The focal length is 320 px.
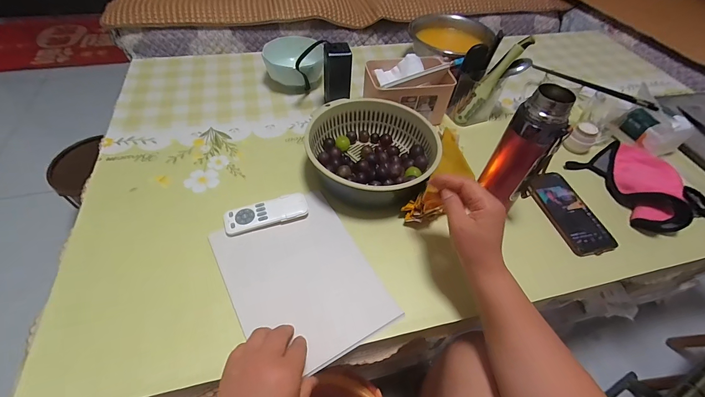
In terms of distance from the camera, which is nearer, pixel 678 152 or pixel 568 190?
pixel 568 190

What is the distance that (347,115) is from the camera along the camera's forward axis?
2.023 ft

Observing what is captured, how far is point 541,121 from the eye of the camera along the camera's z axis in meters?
0.400

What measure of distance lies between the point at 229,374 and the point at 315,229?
23.4 centimetres

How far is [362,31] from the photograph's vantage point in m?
1.266

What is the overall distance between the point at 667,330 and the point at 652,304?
9.4 cm

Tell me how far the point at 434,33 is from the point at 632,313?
0.856 meters

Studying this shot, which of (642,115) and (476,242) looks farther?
(642,115)

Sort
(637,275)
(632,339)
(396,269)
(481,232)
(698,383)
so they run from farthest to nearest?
(632,339), (698,383), (637,275), (396,269), (481,232)

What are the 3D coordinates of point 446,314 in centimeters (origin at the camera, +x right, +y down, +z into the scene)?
(12.6, 15.5, 42.3)

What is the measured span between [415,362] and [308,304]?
43.1 cm

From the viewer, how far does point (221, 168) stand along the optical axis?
1.878ft

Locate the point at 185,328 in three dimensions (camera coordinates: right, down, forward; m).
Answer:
(-0.222, 0.174, 0.422)

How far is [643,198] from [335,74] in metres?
0.593

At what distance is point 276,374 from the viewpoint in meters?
0.299

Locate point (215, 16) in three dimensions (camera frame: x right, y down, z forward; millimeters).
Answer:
(-497, -663, 1151)

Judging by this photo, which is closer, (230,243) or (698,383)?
(230,243)

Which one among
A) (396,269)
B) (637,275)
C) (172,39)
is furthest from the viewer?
(172,39)

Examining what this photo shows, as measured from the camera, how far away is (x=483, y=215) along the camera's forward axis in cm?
35.7

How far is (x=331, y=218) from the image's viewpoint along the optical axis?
508 mm

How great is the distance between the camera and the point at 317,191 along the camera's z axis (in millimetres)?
543

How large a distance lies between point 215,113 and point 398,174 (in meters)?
0.415

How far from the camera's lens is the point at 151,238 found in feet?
1.533
